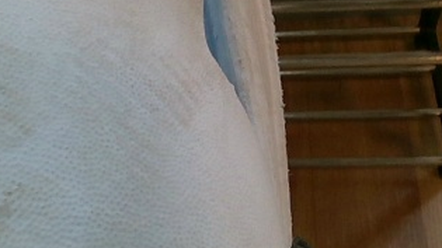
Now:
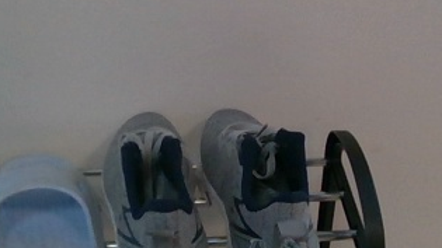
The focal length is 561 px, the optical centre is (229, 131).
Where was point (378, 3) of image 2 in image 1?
out of view
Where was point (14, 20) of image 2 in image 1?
out of view
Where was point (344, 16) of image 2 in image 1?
out of view
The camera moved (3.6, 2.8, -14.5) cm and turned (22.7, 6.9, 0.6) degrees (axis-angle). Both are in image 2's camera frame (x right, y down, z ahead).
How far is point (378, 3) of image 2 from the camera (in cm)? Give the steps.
Same point in image 1: out of view, so can't triangulate
Depth ≈ 57.5 cm
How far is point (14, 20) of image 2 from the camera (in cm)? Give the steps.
Same point in image 1: out of view, so can't triangulate
Depth ≈ 55.3 cm
